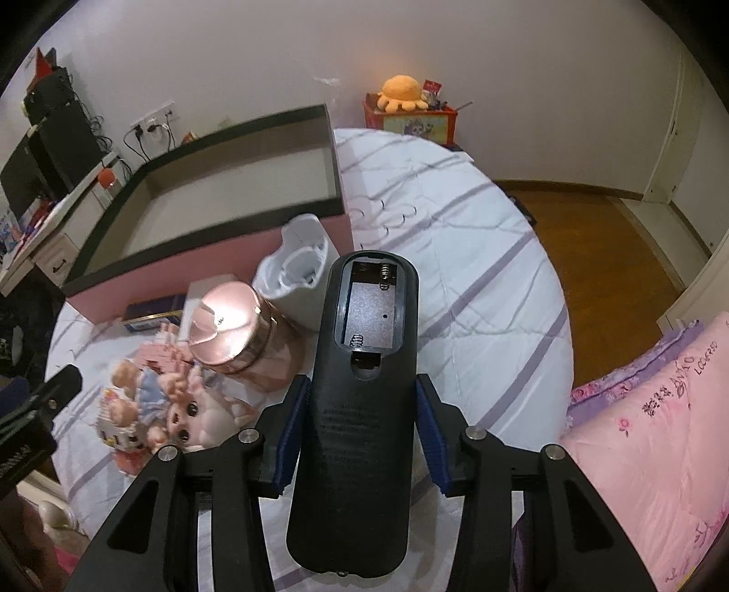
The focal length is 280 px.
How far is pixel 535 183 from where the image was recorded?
1.353 metres

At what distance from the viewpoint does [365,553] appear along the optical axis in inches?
2.72

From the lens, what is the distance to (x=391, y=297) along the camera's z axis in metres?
0.125

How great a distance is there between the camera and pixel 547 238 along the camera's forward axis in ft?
3.838

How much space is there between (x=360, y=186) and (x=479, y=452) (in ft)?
0.805

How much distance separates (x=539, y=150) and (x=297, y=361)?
174.8cm

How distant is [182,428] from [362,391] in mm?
94

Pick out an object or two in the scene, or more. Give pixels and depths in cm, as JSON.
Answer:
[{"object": "white holder", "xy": [299, 267], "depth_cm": 15.8}, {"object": "doll", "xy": [191, 410], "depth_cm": 11.6}, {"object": "black remote", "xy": [359, 401], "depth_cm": 10.2}, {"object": "copper jar", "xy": [241, 339], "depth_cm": 11.5}]

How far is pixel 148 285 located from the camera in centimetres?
17.3

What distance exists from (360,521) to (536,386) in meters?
0.120

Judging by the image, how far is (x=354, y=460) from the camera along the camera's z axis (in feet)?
0.295

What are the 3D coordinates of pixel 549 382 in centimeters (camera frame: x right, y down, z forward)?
(11.2, 4.1, 13.5)

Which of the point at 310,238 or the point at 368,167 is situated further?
the point at 368,167

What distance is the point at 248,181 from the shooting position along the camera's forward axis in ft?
0.916

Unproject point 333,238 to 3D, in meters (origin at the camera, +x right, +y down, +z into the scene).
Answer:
(-0.016, -0.046, 0.171)

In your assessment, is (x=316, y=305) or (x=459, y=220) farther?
(x=459, y=220)

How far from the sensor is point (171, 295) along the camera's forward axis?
18.5 cm

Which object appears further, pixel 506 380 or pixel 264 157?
pixel 264 157
